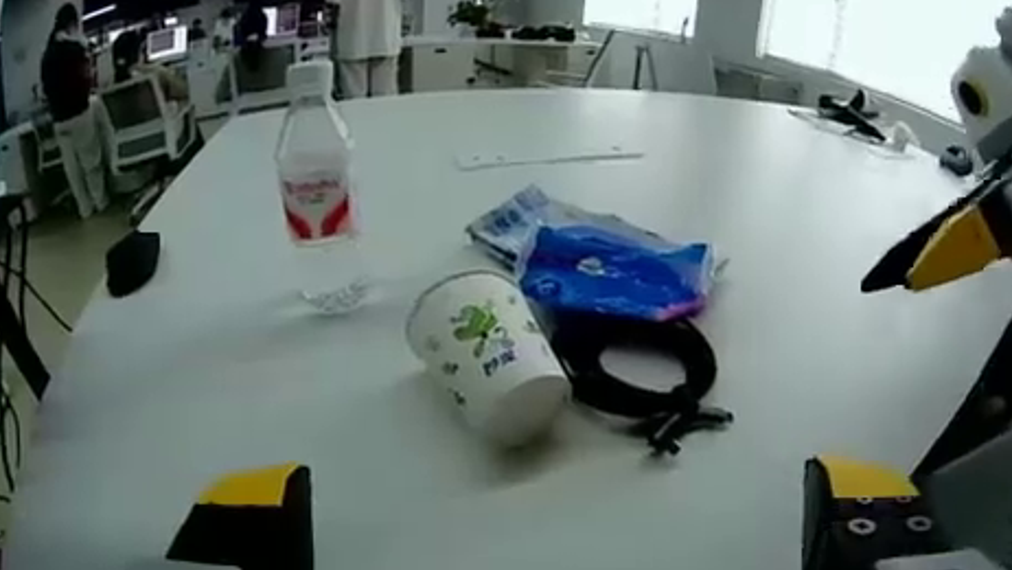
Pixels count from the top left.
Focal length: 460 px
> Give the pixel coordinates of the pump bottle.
no pump bottle in view
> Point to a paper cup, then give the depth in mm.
(485, 358), 213 mm
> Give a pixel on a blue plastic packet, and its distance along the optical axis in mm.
(601, 268), 337 mm
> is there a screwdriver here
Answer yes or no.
no
